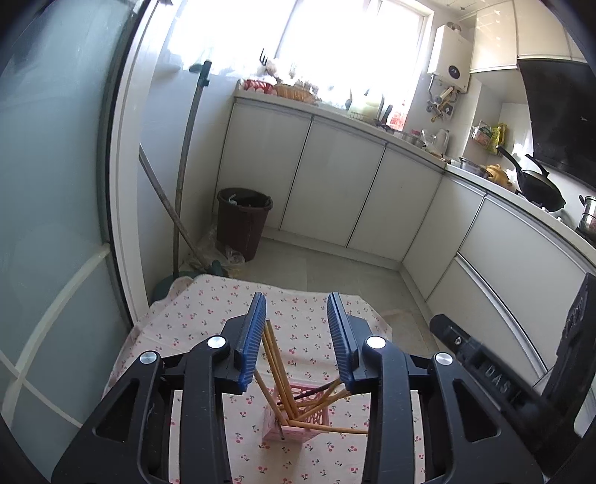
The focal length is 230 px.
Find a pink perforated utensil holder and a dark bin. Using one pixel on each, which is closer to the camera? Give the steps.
Pink perforated utensil holder: pixel (297, 434), depth ≈ 23.3 cm
Dark bin: pixel (241, 220), depth ≈ 95.1 cm
Compare the depths: 23.3 < 95.1
Closer to the camera: pink perforated utensil holder
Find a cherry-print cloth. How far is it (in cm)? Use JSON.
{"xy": [195, 309], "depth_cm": 45.7}
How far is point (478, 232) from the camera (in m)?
0.784
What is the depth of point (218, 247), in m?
0.992
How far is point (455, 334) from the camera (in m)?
0.132
